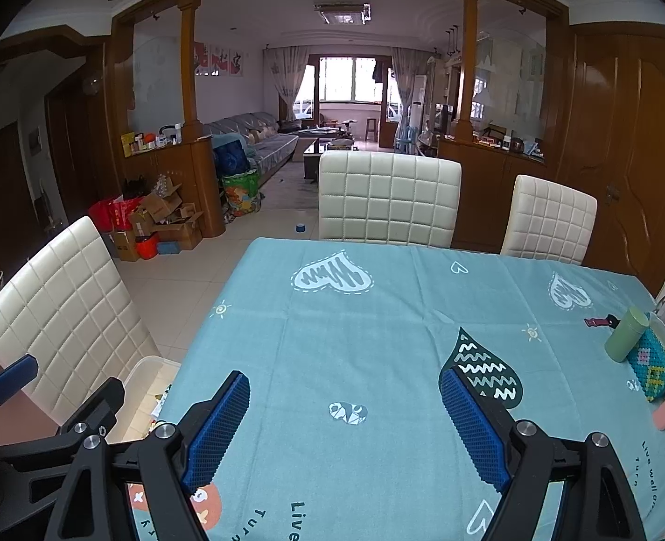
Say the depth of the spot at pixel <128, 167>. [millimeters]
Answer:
2019
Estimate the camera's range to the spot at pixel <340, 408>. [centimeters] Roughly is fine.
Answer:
36
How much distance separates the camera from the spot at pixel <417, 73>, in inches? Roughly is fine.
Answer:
181
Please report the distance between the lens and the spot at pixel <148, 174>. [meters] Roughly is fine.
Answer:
2.06
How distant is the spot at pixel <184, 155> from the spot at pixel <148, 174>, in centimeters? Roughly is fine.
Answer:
44
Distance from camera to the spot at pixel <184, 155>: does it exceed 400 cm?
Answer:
no
